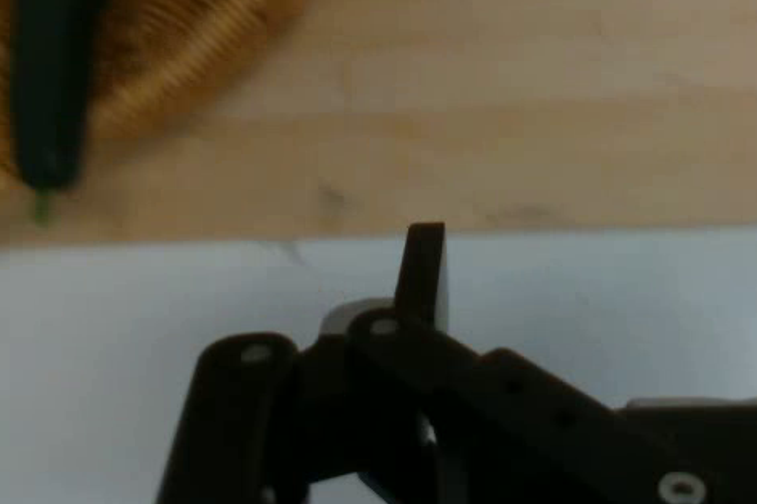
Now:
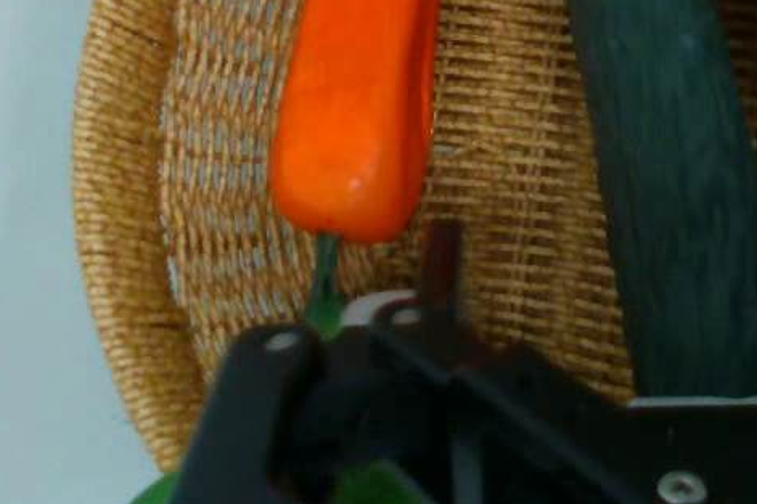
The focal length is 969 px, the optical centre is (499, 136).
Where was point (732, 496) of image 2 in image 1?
on the gripper
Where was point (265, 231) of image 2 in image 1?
out of view
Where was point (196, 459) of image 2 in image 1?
on the gripper
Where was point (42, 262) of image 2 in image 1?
out of view
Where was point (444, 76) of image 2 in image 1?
out of view
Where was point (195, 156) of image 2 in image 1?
out of view
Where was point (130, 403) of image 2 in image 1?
out of view
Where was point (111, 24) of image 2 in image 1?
out of view
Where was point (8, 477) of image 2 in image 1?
out of view
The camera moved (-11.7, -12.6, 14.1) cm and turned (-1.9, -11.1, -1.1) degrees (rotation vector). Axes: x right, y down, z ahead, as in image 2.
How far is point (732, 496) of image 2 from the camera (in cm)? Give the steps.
Match in image 1: it moves with the camera, so can't triangulate
Estimated depth: about 9.3 cm
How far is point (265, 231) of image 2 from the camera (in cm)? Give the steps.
Match in image 1: out of view, so can't triangulate
Estimated depth: about 28.5 cm
